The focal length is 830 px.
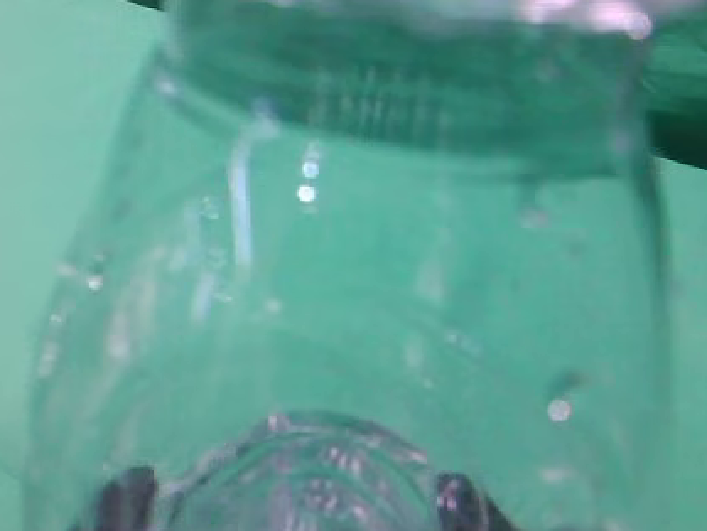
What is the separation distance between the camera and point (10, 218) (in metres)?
0.37

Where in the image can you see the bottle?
(358, 408)

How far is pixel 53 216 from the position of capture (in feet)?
1.21

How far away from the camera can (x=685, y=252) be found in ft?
1.28

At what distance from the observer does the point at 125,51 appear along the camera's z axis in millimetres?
523

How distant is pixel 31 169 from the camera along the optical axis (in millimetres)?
400

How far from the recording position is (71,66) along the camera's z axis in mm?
499

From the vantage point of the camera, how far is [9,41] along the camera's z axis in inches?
20.53

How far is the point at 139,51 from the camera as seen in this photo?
524 millimetres

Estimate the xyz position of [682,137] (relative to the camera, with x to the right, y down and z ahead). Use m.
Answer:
(0.182, -0.071, 0.479)

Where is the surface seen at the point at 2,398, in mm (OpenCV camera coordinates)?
(-121, 46, 279)
